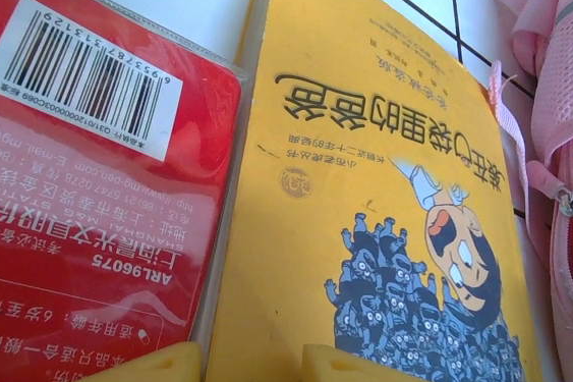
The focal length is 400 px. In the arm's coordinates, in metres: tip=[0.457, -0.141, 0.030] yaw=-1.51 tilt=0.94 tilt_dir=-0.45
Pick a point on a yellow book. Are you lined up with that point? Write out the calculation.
Yellow book: pixel (375, 250)
Going straight down, the gripper lands at: (252, 363)
Error right in the image ≈ 0.042 m
Error up in the image ≈ 0.032 m
Image right, in the arm's axes = (cos(yaw), sin(yaw)) = (cos(-1.51), sin(-1.51)) = (0.061, -0.998)
Image up, in the arm's axes = (-sin(yaw), cos(yaw)) = (0.998, 0.061)
Move = error right · image right + error up · image up = 0.042 · (0.061, -0.998) + 0.032 · (0.998, 0.061) = (0.034, -0.040) m
New position = tip + move = (0.457, -0.141) + (0.034, -0.040) = (0.491, -0.181) m
Length of the move = √(0.034² + (-0.040)²) = 0.052 m
Lined up (within 0.02 m)? 0.052 ≥ 0.02, so no
